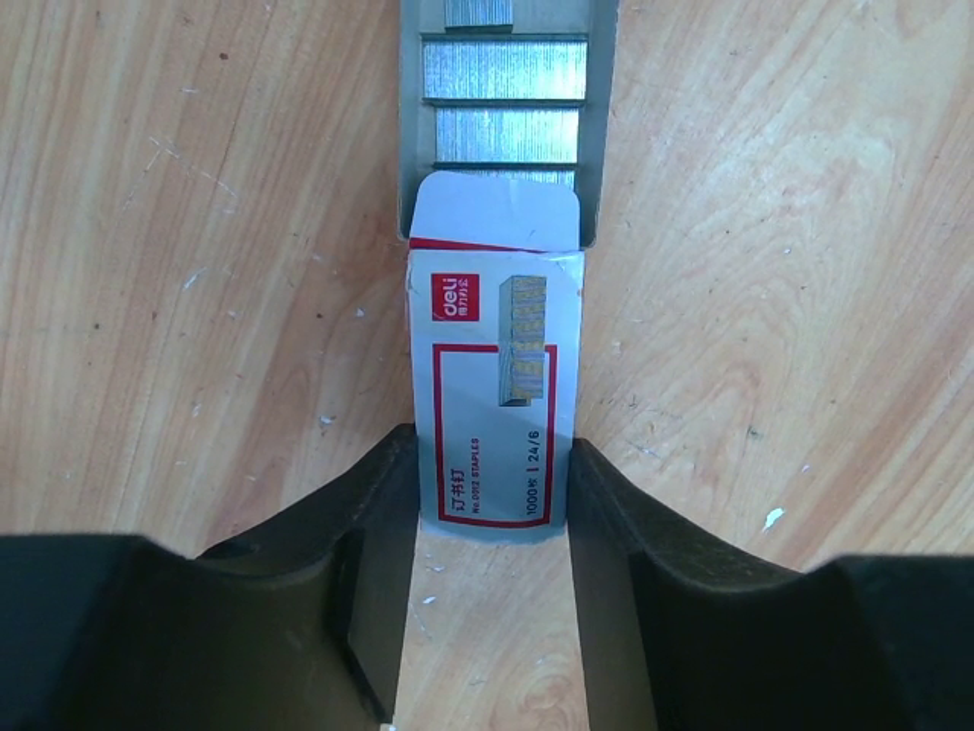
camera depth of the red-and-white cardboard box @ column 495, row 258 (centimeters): 12.2
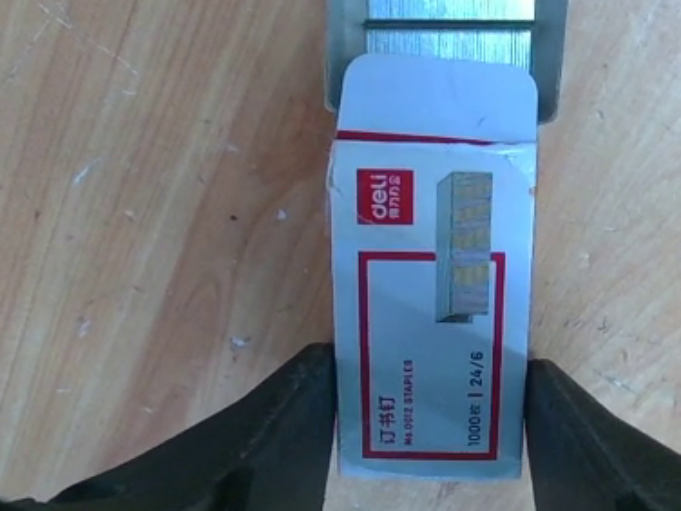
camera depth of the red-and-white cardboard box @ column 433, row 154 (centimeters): 12.4
